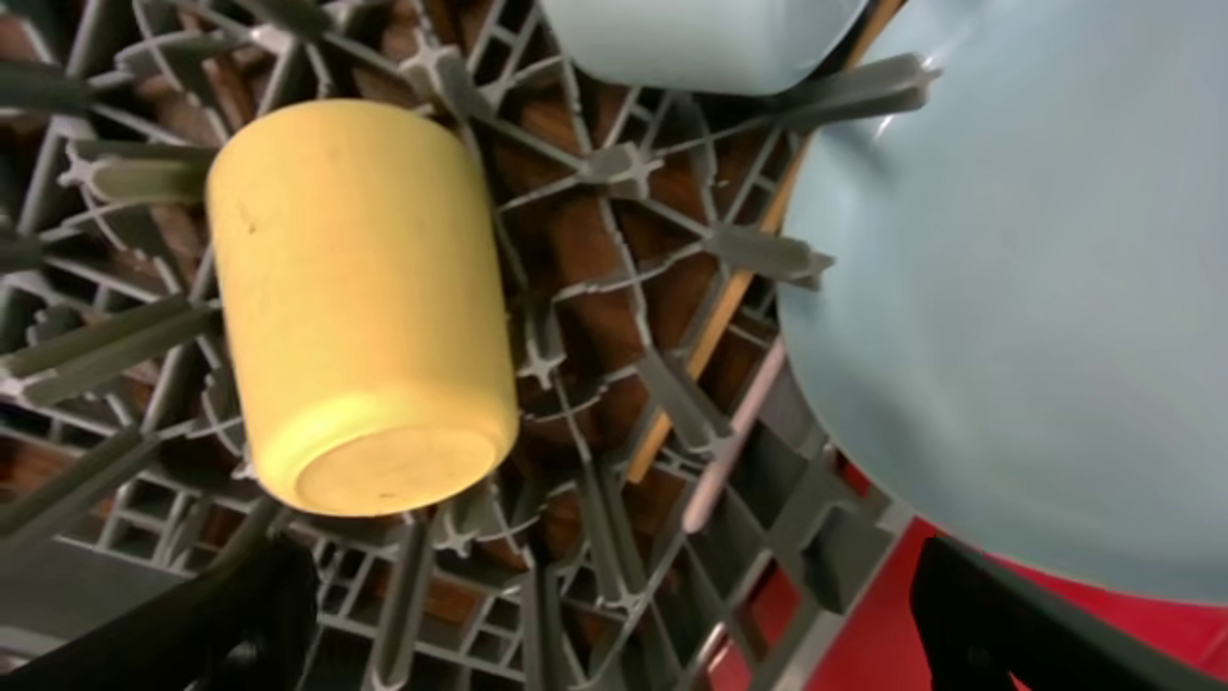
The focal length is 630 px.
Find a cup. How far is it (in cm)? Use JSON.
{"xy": [367, 309], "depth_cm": 12.6}
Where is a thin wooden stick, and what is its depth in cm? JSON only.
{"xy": [708, 342], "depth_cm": 22.8}
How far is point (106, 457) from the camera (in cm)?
20.3
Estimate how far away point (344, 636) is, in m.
0.256
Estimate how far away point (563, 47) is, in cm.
14.8
